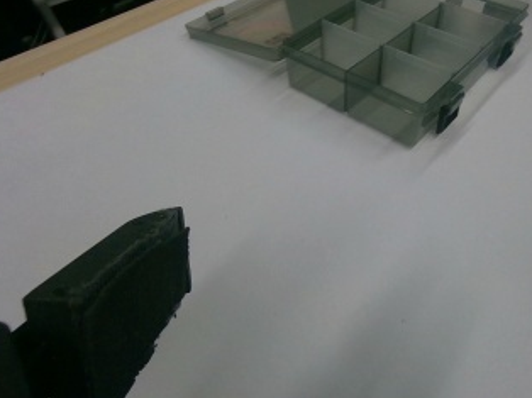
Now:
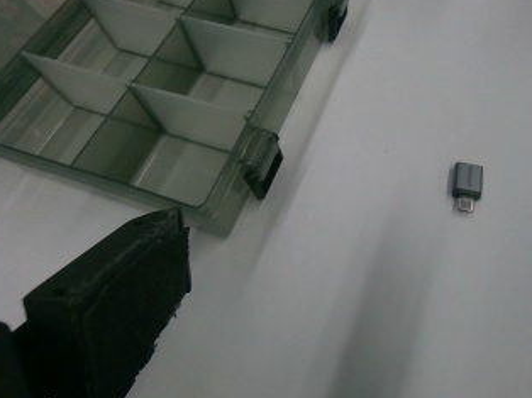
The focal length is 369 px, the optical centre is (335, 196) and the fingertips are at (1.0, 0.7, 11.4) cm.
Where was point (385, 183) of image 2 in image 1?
[524, 150]
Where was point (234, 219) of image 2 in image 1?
[418, 140]
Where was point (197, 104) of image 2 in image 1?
[423, 62]
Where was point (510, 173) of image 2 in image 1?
out of view
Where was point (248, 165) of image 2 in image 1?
[444, 102]
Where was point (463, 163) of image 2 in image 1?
out of view
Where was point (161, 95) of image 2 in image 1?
[399, 54]
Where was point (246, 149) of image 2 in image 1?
[448, 91]
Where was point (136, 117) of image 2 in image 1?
[368, 72]
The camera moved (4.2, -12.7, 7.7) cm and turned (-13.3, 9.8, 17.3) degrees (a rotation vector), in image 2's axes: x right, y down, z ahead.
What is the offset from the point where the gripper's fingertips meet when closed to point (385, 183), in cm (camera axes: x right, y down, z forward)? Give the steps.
In image 1: (524, 150)
Lens distortion: small
Corrected for the turn = (524, 150) rotated by (13.3, -9.8, -17.3) degrees = (427, 20)
Shift in y = 20 − 183 = -163 px
Pixels from centre = 20 − 196 = -176 px
Depth = (focal length × move down − pixels from centre × move ahead) / shift = (369 × (-12.7) − (-176) × 7.7) / (-163) = (-4686.3 − (-1355.2)) / (-163) = -3331.1 / (-163) = 20.4 cm
Right of the camera = (x − centre x) × depth / focal length = (385 − 335) × 20.4 / 369 = 2.8 cm
Down from the camera = (y − centre y) × depth / focal length = (183 − 196) × 20.4 / 369 = -0.7 cm
From the fingertips = (right, down, depth) − fingertips = (2.8, -0.7, 20.4) − (1.0, 0.7, 11.4) = (1.8, -1.4, 9.0) cm
Between the fingers? no
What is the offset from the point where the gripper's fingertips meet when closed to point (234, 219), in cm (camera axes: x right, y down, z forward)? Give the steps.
In image 1: (418, 140)
Lens distortion: small
Corrected for the turn = (418, 140) rotated by (13.3, -9.8, -17.3) degrees = (323, 36)
Shift in y = 36 − 219 = -183 px
Pixels from centre = 36 − 196 = -160 px
Depth = (focal length × move down − pixels from centre × move ahead) / shift = (369 × (-12.7) − (-160) × 7.7) / (-183) = (-4686.3 − (-1232)) / (-183) = -3454.3 / (-183) = 18.9 cm
Right of the camera = (x − centre x) × depth / focal length = (234 − 335) × 18.9 / 369 = -5.2 cm
Down from the camera = (y − centre y) × depth / focal length = (219 − 196) × 18.9 / 369 = 1.2 cm
From the fingertips = (right, down, depth) − fingertips = (-5.2, 1.2, 18.9) − (1.0, 0.7, 11.4) = (-6.2, 0.5, 7.5) cm
Between the fingers? no
